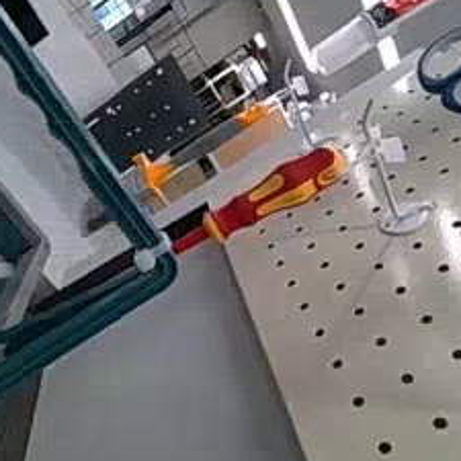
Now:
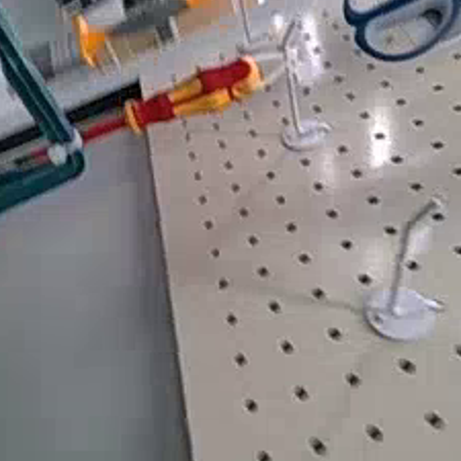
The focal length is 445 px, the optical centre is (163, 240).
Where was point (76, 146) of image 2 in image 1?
[166, 248]
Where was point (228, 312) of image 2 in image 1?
[377, 439]
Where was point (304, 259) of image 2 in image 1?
[457, 354]
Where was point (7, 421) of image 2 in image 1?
out of view
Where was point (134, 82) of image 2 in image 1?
[201, 205]
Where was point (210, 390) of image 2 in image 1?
out of view
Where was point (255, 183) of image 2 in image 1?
[362, 277]
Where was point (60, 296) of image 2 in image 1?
[153, 443]
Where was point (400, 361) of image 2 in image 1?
out of view
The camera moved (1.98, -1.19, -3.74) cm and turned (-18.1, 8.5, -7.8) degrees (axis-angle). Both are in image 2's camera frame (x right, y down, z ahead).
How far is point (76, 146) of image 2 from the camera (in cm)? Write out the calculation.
Match in image 1: (166, 248)
Lens distortion: small
With the camera's turn undone = (166, 248) rotated by (18.1, -8.5, 7.8) degrees = (107, 99)
Parallax in y = 99 − 146 = -47 px
Pixels from centre = 99 − 240 = -141 px
Depth = (focal length × move down − pixels from centre × move ahead) ÷ parallax = (445 × (-1.19) − (-141) × (-3.74)) ÷ (-47) = (-529.55 − 527.34) ÷ (-47) = -1056.89 ÷ (-47) = 22.5 cm
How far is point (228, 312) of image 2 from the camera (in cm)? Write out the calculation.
Match in image 1: (377, 439)
Lens distortion: small
With the camera's turn undone = (377, 439) rotated by (18.1, -8.5, 7.8) degrees = (270, 300)
Parallax in x = 270 − 228 = 42 px
Pixels from centre = 270 − 163 = 107 px
Depth = (focal length × move right − pixels from centre × move ahead) ÷ parallax = (445 × 1.98 − 107 × (-3.74)) ÷ 42 = (881.1 − (-400.18)) ÷ 42 = 1281.28 ÷ 42 = 30.5 cm
